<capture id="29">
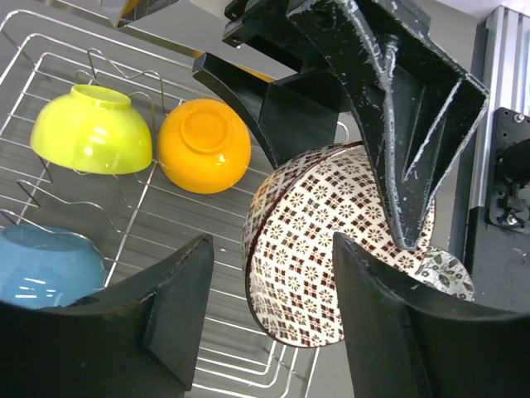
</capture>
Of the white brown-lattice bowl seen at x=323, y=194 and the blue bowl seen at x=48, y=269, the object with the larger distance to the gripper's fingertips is the blue bowl.
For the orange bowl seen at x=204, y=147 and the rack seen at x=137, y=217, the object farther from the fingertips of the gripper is the rack.
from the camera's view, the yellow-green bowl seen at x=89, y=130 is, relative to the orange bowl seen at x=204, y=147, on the left.
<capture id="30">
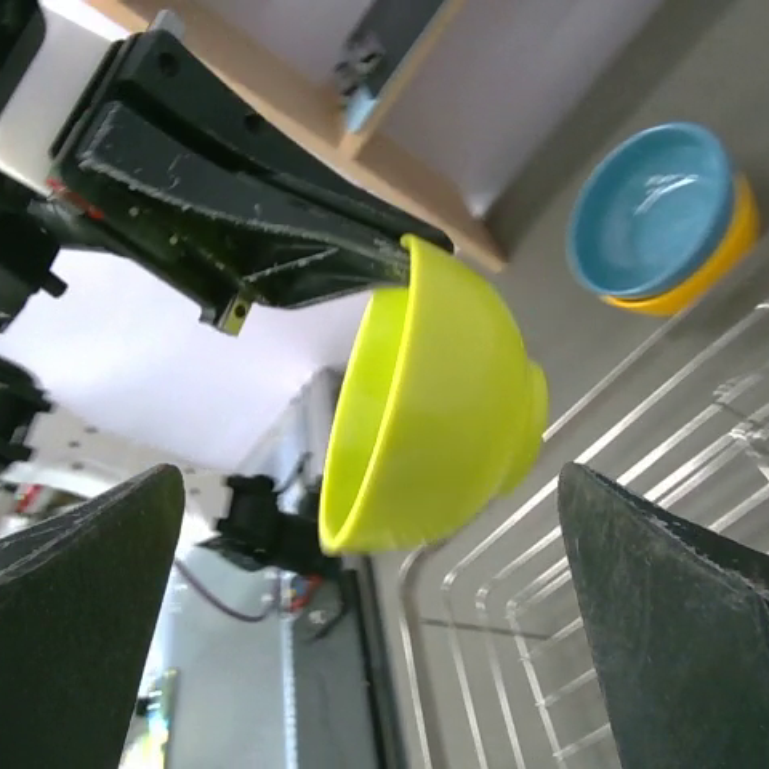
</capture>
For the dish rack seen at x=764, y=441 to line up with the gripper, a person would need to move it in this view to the left.
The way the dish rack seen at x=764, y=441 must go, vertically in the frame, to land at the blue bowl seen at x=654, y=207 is up.
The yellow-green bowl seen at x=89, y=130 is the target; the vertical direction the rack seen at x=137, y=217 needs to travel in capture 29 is up.
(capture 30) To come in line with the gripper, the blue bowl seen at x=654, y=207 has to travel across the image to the left.
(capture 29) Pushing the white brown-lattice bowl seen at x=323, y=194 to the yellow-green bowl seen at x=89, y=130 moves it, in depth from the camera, farther
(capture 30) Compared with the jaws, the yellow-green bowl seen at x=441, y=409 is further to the right in the image.
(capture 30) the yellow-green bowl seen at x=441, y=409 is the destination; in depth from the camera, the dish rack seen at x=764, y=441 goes closer
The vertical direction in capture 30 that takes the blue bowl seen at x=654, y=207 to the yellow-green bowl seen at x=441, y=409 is down.
